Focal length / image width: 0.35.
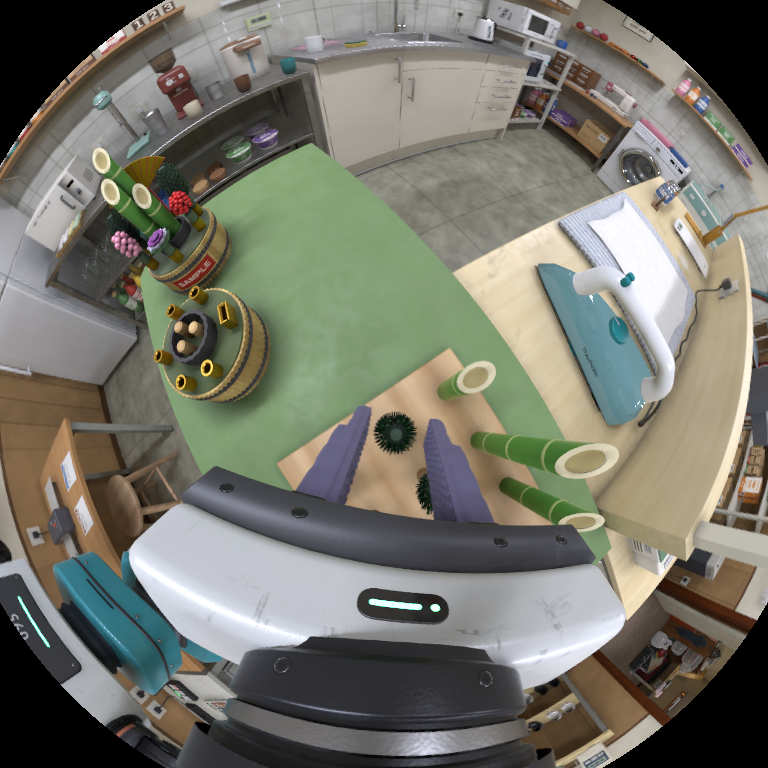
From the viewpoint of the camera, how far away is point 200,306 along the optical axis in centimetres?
25.2

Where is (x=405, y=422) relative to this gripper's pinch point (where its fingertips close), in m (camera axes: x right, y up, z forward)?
(0.006, 0.002, 0.009)

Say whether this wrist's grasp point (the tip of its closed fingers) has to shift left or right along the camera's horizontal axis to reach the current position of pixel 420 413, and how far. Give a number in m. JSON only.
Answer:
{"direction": "right", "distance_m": 0.030}

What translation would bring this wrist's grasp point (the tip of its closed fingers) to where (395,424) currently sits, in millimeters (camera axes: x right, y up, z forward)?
(-2, 3, -5)

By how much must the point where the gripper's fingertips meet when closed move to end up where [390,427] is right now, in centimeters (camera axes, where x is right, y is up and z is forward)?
(-0.6, 0.1, -0.9)

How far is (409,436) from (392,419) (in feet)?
0.076

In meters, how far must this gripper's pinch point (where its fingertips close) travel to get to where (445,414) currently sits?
0.109

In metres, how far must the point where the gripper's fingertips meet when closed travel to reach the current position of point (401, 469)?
0.105

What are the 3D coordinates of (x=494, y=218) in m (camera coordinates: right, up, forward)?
(0.682, 1.021, 1.325)

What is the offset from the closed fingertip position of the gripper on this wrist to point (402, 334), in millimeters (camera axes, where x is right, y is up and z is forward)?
(11, 93, 112)

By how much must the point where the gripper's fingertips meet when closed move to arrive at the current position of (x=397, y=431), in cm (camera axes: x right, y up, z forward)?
(-0.1, -0.1, -1.7)

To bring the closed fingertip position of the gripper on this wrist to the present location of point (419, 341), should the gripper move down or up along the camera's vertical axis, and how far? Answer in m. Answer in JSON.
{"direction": "up", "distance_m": 0.085}

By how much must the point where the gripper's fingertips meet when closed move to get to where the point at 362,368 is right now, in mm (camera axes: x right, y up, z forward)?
(-36, 52, 107)

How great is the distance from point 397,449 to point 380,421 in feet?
0.094

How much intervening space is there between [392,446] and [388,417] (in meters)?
0.033

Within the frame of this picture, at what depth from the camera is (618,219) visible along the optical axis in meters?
0.362

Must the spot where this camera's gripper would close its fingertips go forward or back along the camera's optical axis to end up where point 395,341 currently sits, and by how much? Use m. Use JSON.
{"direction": "forward", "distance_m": 0.111}

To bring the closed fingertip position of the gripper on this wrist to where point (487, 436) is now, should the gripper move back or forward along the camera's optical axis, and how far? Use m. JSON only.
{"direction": "forward", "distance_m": 0.043}

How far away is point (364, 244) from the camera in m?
0.335

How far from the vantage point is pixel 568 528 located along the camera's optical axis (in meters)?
0.068
